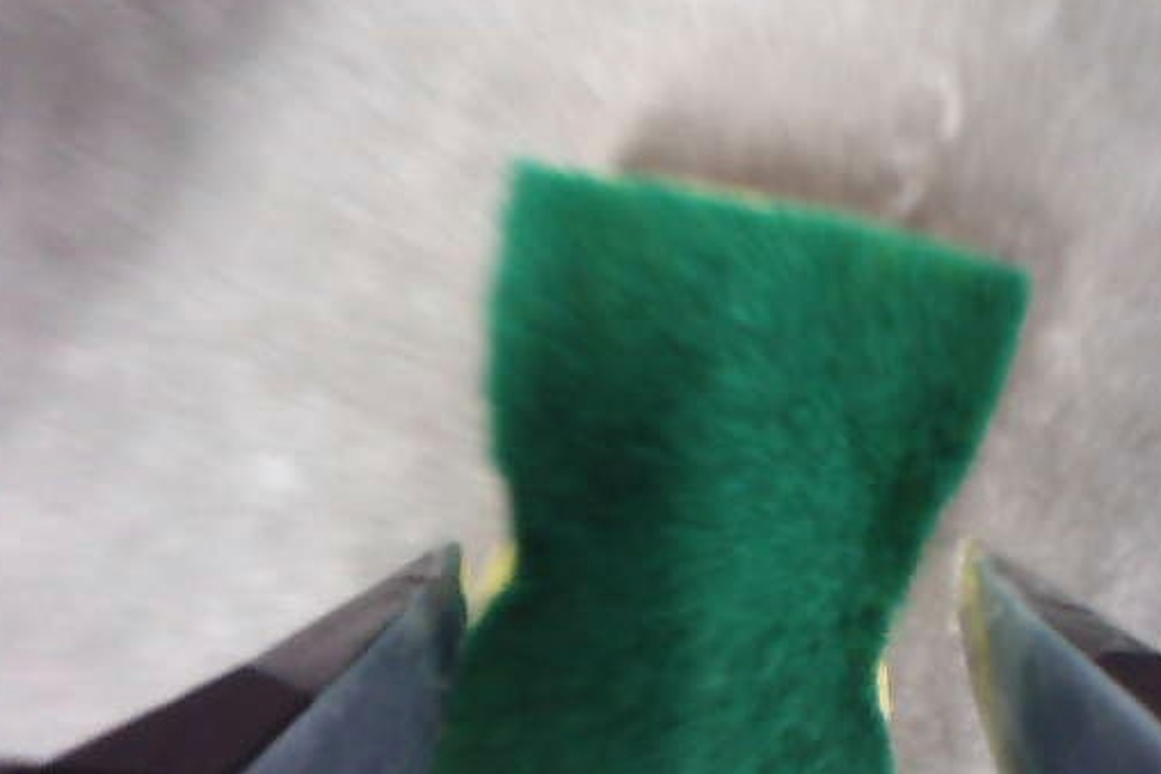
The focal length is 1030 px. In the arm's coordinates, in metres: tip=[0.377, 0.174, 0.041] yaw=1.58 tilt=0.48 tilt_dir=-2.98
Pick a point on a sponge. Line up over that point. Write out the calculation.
Sponge: at (746, 391)
Going straight down, the gripper lands at: (714, 570)
Offset right in the picture ~ 0.004 m
Offset up in the picture ~ 0.023 m
Picture right, in the arm's axes = (cos(yaw), sin(yaw)) = (cos(1.58), sin(1.58)) = (-0.009, 1.000)
Picture up, in the arm's axes = (-sin(yaw), cos(yaw)) = (-1.000, -0.009)
Move = offset right * picture right + offset up * picture up = 0.004 * (-0.009, 1.000) + 0.023 * (-1.000, -0.009) = (-0.023, 0.004) m
Goal = tip + move = (0.377, 0.174) + (-0.023, 0.004) = (0.354, 0.178) m
Length of the move = sqrt((-0.023)**2 + 0.004**2) = 0.023 m
Lined up before moving (within 0.02 m)? 0.023 >= 0.02, so no
